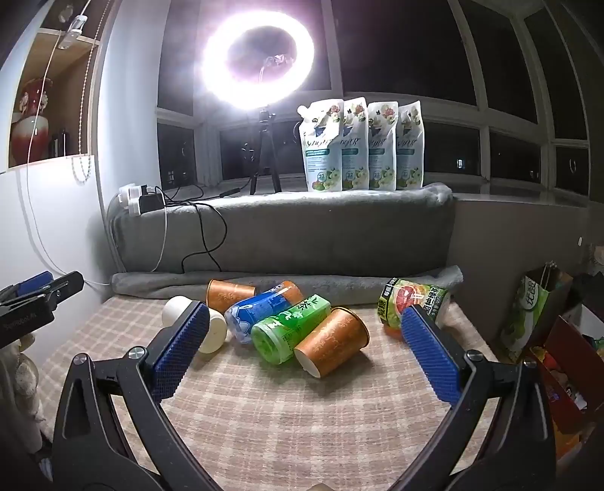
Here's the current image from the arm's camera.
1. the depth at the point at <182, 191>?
roughly 97.7 centimeters
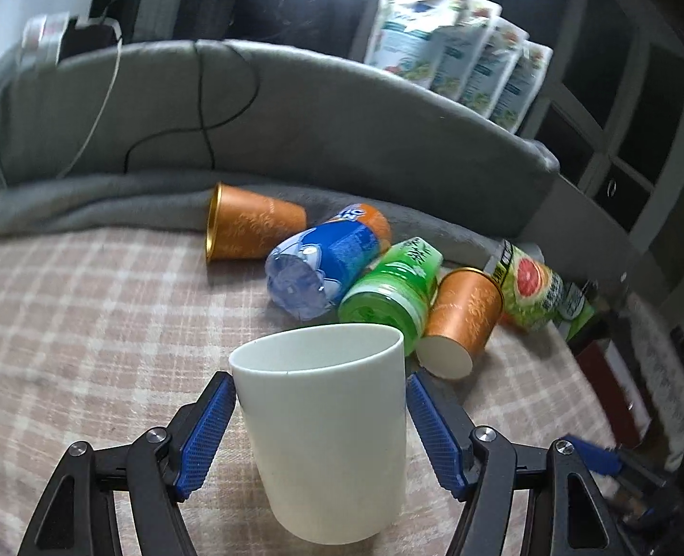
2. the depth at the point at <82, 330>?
roughly 15.9 centimeters
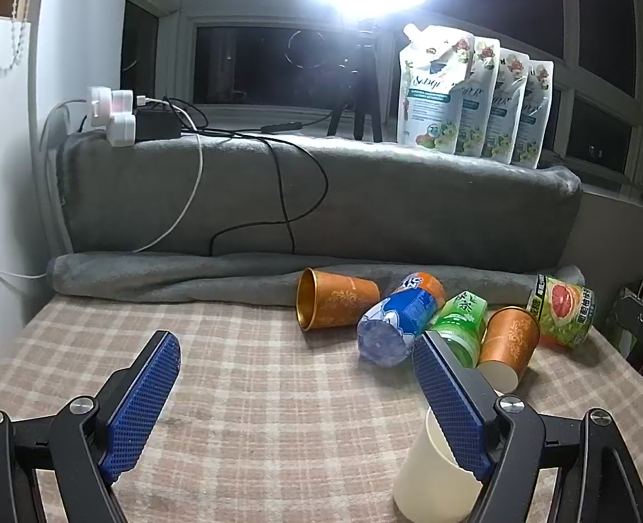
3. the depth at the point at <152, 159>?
roughly 37.8 centimeters
